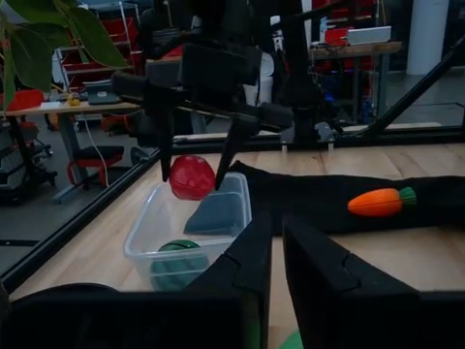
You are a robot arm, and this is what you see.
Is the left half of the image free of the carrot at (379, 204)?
yes

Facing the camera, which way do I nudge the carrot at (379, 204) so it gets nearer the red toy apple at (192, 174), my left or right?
right

